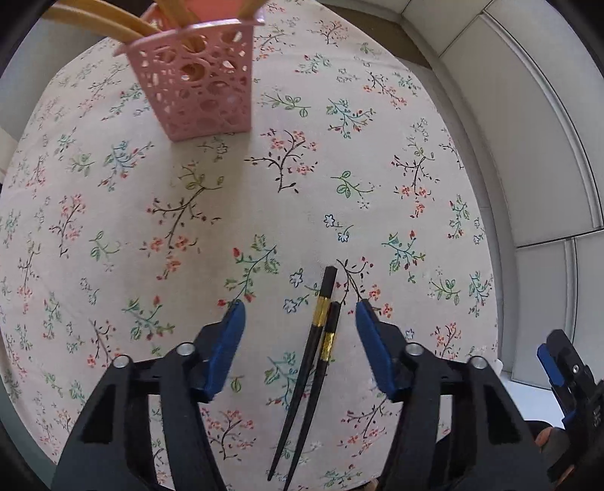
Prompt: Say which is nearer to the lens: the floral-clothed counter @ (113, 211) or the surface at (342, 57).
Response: The floral-clothed counter @ (113, 211)

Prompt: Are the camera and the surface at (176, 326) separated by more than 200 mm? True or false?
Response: False

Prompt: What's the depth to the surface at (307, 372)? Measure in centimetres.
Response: 15 cm

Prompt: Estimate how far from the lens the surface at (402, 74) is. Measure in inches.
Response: 9 in

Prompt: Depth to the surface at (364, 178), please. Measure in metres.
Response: 0.18 m

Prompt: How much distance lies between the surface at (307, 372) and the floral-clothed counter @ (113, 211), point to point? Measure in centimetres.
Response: 19 cm

